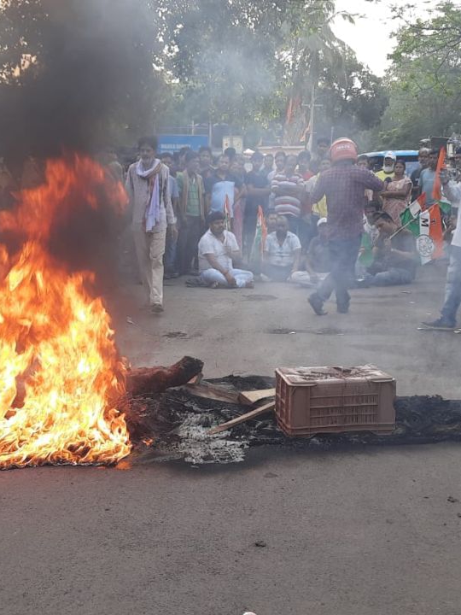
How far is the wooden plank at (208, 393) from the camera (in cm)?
552.0
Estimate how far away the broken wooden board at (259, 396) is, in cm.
529.7
